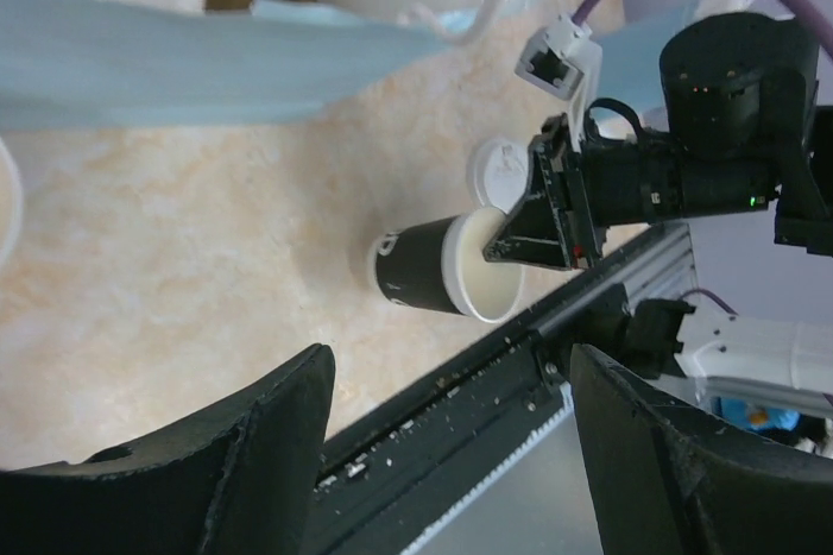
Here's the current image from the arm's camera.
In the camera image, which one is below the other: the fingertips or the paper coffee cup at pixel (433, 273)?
the fingertips

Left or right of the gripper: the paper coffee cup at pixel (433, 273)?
left

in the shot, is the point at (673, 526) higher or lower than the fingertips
lower

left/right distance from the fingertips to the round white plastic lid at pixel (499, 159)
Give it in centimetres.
5.3 right

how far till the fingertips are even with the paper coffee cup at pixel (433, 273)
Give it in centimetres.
16.9

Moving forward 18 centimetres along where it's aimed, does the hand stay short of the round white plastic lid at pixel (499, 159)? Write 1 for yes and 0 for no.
1

